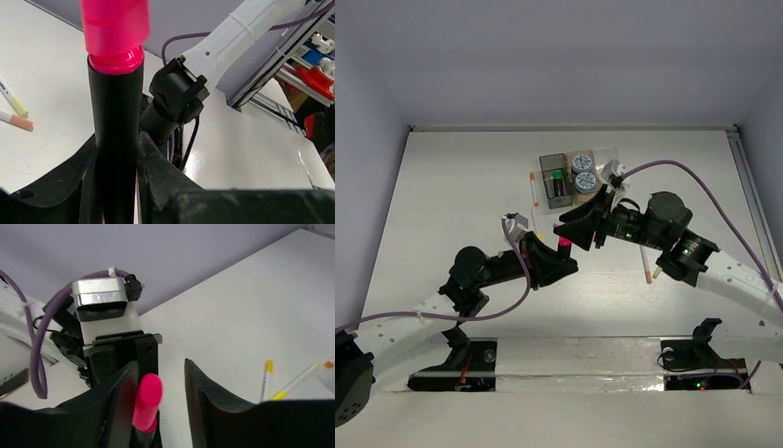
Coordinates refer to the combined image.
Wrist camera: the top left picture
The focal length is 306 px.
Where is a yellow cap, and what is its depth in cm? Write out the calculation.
Pixel: (19, 106)
Endpoints: (13, 100), (27, 117)
Apparent size = √((27 - 13)² + (117 - 100)²) = 22 px
Actual size ≈ 3.3 cm
Distance = focal length · actual size / apparent size = 306 · 3.3 / 22 = 45.9 cm
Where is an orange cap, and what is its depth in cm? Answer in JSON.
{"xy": [22, 122], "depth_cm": 42.8}
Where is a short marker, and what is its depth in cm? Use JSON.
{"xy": [115, 146], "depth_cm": 10.0}
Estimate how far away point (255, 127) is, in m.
0.82
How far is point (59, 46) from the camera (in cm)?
61.5
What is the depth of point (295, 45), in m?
0.72
